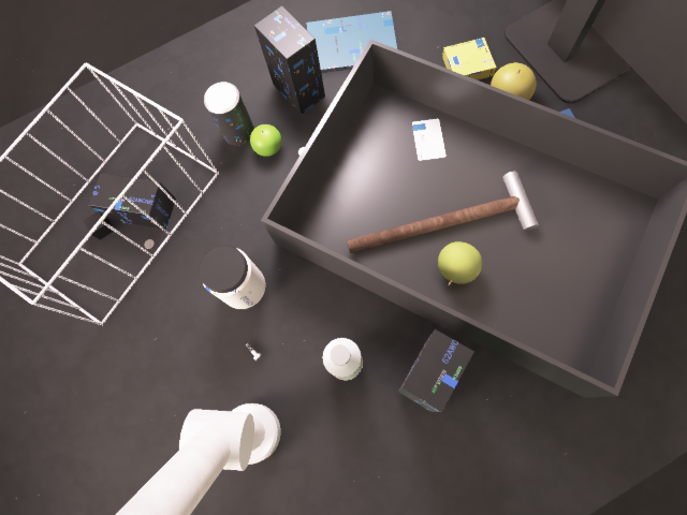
[request] Quick one: depth of the box at (x=137, y=194) in mm? No need to be exact.
[reply] 903 millimetres
[request] What distance is the block at (x=102, y=229) from the camera at in mm? No need to be exact.
[reply] 944 millimetres
[request] Depth to the card at (x=428, y=140), please. Report lengths in mm. No need to be exact.
[reply] 977 millimetres
